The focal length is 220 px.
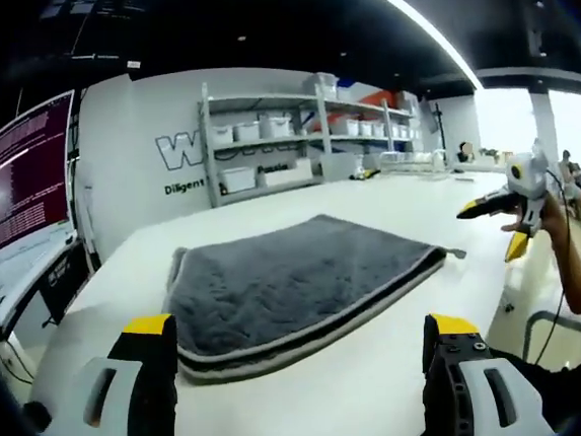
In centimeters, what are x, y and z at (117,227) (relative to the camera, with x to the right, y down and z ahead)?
(-215.5, 9.9, 202.6)

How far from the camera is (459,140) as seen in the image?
13.678 ft

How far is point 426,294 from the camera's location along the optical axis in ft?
0.638

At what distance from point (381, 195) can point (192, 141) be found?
8.287 ft

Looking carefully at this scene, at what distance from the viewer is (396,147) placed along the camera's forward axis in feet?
14.175

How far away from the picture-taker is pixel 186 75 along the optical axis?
2254 millimetres

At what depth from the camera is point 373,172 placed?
144.2cm

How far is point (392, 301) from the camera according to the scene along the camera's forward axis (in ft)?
0.649

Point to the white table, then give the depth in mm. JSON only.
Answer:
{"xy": [375, 387], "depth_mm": 108}

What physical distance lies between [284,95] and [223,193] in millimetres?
1420

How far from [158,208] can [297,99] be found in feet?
7.480

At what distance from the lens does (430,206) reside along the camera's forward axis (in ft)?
1.737

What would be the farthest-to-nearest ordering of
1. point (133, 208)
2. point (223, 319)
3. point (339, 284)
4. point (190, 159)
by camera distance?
point (190, 159)
point (133, 208)
point (339, 284)
point (223, 319)

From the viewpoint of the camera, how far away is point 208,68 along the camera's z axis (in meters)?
2.383

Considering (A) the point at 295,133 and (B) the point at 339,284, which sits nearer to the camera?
(B) the point at 339,284

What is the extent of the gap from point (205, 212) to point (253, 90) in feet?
8.261

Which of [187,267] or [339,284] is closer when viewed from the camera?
[339,284]

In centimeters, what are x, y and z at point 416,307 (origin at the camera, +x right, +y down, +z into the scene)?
(12.9, 9.2, 17.9)
